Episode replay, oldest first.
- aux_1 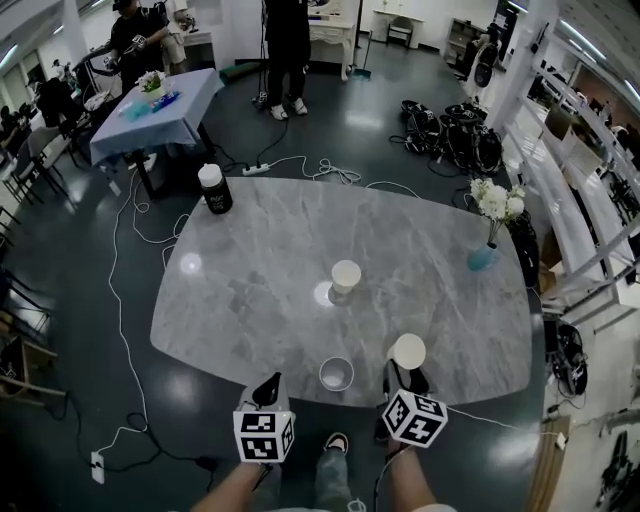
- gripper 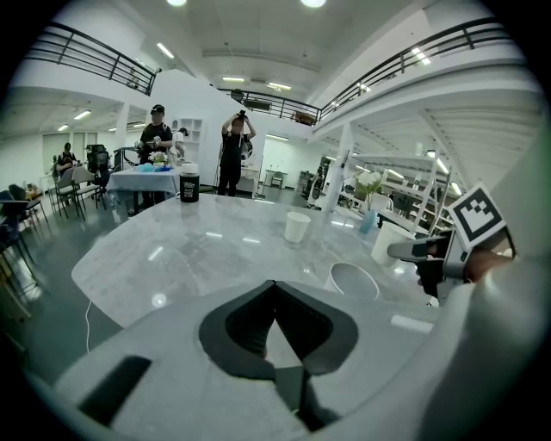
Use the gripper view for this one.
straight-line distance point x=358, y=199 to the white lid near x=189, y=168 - 2.56 meters
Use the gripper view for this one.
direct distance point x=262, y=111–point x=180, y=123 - 3.02 meters
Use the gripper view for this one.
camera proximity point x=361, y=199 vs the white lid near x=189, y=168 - The white lid near x=189, y=168
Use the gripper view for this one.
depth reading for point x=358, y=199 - 2.17 meters
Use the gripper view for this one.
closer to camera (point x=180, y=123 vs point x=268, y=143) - Point x=180, y=123
